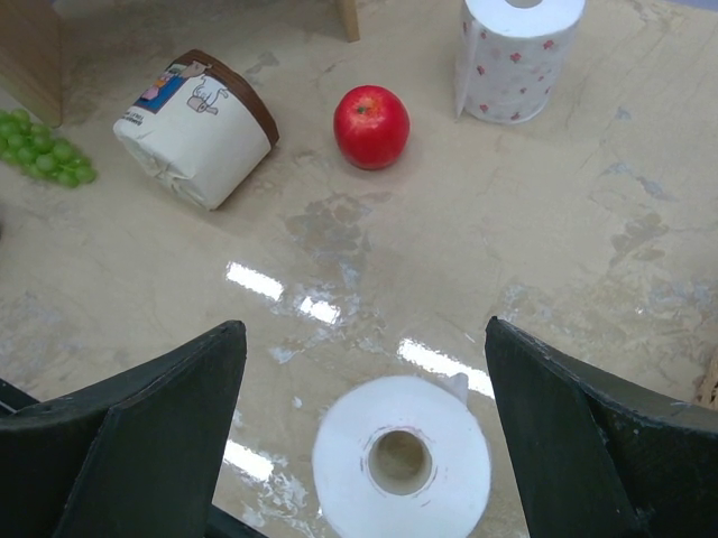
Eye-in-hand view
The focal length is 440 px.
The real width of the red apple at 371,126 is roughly 75 millimeters.
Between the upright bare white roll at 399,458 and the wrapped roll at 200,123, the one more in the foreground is the upright bare white roll.
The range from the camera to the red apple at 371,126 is 415 millimeters.
